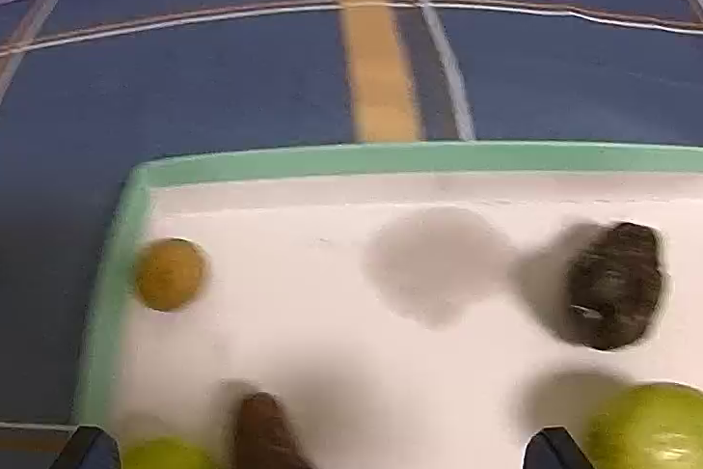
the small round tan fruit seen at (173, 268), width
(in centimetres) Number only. 2.5
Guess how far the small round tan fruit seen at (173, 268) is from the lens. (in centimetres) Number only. 20.0
